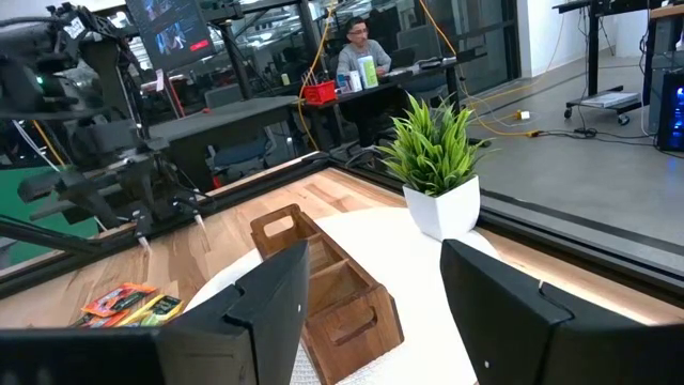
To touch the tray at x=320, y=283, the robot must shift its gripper 38 mm left, 141 mm down and 184 mm forward.
